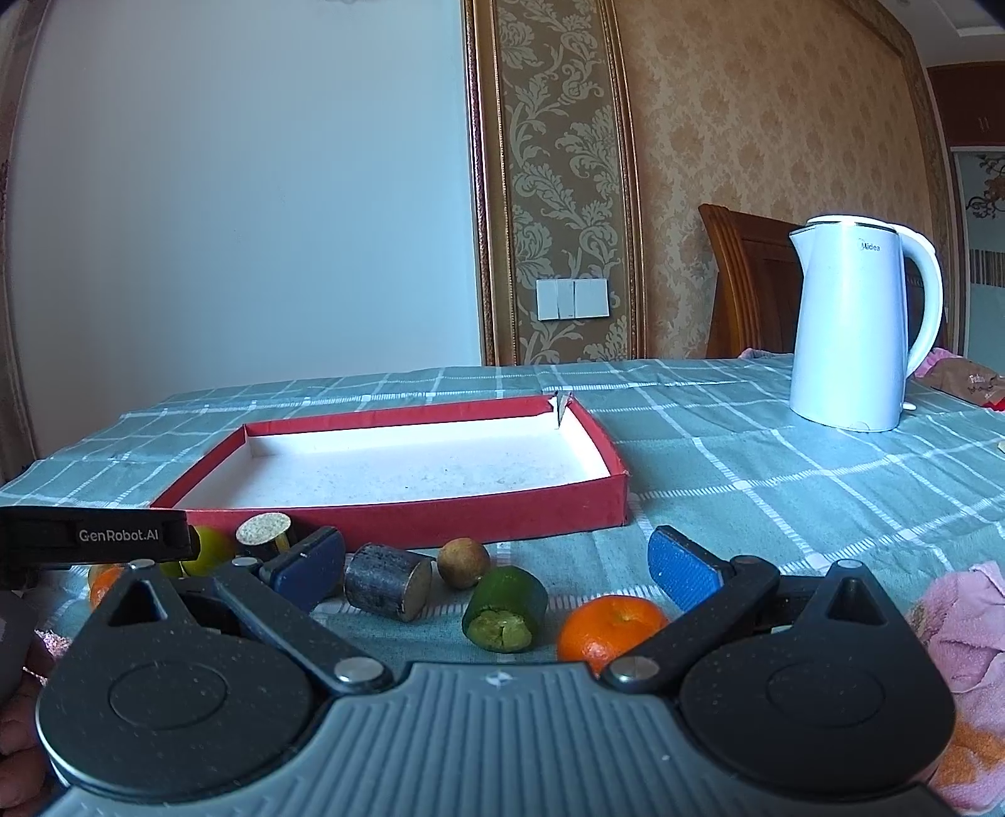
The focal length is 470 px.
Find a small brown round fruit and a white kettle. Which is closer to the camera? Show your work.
Small brown round fruit: at (462, 560), depth ≈ 23.0 cm
White kettle: at (853, 364), depth ≈ 39.5 cm
Comparison: 23.0 < 39.5
Closer to the camera: small brown round fruit
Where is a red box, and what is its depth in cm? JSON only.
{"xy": [518, 438], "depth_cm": 43.7}
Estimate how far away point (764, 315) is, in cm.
110.6
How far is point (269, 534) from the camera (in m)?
0.229
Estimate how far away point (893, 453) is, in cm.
33.3
